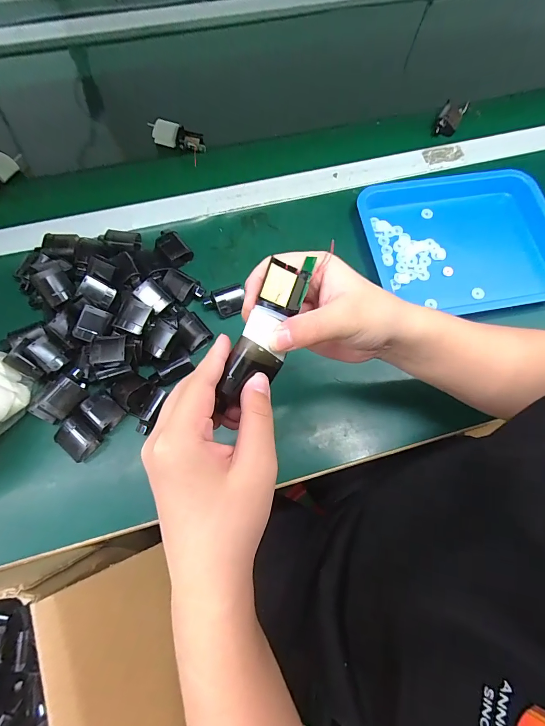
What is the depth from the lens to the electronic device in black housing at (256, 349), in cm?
25.2
